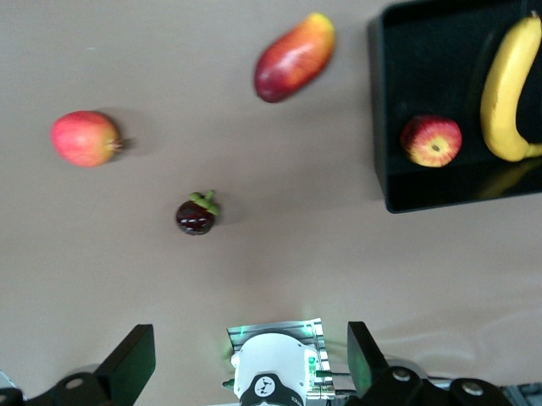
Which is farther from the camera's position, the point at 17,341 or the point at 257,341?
the point at 17,341

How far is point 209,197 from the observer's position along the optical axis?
52.3cm

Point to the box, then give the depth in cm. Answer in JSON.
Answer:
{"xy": [399, 84], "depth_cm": 44.5}

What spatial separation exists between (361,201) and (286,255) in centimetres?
16.2

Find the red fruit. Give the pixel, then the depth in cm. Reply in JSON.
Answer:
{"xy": [85, 137], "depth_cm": 42.9}

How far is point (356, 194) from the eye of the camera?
0.527 metres

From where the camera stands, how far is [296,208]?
1.776ft

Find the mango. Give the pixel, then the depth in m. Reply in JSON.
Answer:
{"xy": [294, 58], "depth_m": 0.383}

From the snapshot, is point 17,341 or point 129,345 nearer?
point 129,345

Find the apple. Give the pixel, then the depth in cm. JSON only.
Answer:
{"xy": [433, 140], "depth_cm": 41.9}

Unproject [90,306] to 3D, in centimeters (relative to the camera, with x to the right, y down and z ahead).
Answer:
(-37.6, 20.5, 66.7)

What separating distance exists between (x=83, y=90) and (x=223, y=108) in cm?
20.1

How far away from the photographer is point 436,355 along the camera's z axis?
0.701 meters

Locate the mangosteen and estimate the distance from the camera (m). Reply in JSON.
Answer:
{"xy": [196, 216], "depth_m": 0.498}

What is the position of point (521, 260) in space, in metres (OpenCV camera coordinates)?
(0.439, 0.096, 0.576)

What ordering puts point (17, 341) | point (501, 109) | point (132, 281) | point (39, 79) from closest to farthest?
point (501, 109)
point (39, 79)
point (132, 281)
point (17, 341)

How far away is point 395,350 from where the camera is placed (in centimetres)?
69.8

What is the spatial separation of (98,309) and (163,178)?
348 mm

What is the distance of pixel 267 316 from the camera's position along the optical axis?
66.3 cm

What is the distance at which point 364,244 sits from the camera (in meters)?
0.570

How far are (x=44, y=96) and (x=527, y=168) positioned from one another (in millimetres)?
680

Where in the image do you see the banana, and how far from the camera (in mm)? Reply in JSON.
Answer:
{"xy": [506, 94], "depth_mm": 414}

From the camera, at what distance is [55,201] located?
55.1 cm
